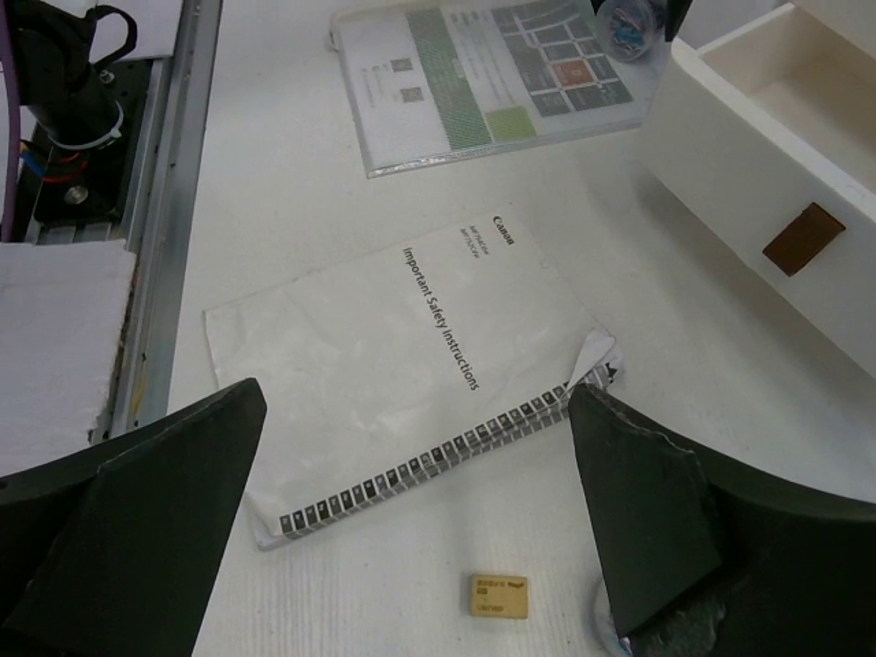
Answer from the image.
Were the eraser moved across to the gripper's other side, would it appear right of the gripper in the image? no
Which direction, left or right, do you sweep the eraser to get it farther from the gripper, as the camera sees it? right
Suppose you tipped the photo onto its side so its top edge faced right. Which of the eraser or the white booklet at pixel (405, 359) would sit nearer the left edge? the eraser
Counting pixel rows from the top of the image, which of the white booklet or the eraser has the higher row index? the eraser
